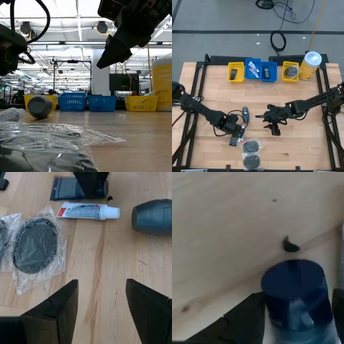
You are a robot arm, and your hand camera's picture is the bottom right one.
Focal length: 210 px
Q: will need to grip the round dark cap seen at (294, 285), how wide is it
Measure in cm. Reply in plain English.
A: About 2.8 cm.
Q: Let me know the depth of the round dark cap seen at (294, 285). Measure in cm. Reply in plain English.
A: I'd say 9.5 cm.
